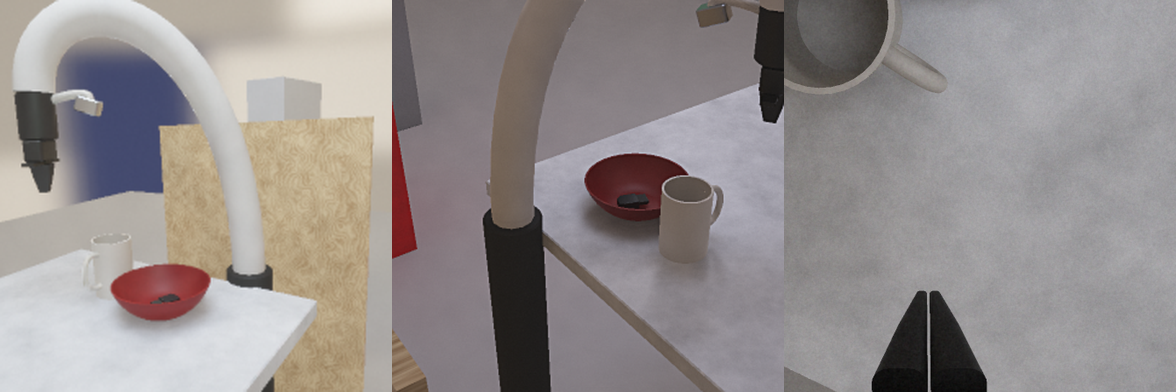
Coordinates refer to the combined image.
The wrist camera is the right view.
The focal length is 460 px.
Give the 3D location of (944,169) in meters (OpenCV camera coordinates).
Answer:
(-0.026, -0.019, 0.336)

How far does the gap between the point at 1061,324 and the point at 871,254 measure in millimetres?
166

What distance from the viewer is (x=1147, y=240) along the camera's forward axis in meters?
0.375

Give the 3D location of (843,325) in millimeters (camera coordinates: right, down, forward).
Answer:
(-113, 107, 369)

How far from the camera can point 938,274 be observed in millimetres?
364

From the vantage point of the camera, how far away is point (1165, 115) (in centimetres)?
34.3

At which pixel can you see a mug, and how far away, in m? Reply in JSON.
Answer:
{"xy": [828, 35], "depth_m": 0.291}

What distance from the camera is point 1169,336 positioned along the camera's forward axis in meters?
0.408

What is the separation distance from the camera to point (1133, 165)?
1.158ft

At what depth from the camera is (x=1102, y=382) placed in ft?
1.370

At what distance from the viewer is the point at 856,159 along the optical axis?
0.325 m

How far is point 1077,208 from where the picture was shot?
14.15 inches
